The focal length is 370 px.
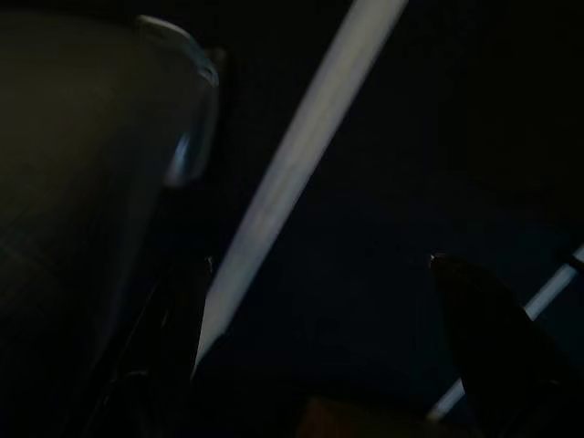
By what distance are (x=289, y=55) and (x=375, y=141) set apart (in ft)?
0.580

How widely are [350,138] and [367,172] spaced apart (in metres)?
0.059

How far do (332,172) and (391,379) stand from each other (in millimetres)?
512

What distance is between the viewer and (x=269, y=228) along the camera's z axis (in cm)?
59.0

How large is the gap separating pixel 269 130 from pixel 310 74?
98 millimetres

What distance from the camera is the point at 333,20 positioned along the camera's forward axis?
499 mm

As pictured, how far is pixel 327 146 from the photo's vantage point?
0.553 meters

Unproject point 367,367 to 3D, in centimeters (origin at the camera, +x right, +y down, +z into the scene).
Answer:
(16.2, 33.0, 79.7)

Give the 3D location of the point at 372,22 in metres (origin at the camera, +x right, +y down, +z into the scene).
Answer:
(0.110, -0.264, 0.506)

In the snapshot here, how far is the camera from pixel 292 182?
1.860ft

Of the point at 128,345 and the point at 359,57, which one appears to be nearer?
the point at 128,345

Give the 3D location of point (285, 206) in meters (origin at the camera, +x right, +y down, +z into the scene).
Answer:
(-0.011, -0.013, 0.579)

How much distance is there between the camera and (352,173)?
22.42 inches

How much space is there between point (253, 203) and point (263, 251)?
84 mm

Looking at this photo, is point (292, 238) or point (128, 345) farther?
point (292, 238)

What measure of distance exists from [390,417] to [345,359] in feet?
0.604

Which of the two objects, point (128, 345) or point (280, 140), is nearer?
point (128, 345)

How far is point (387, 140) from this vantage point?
0.560m

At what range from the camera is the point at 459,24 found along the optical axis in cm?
52.3

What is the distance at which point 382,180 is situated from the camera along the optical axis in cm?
57.8

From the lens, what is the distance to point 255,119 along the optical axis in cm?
53.1
